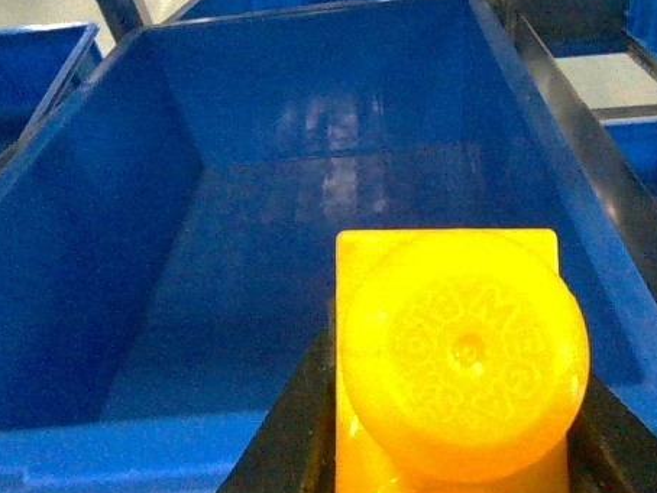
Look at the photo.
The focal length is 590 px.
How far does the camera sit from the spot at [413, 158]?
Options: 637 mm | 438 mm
637 mm

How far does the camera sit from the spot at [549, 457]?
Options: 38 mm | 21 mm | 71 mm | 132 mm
71 mm

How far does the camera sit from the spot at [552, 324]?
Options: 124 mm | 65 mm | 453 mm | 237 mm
65 mm

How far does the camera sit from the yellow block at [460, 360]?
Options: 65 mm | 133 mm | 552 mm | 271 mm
65 mm

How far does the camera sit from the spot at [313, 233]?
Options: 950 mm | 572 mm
572 mm

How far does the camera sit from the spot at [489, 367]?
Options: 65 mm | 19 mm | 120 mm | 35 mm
65 mm

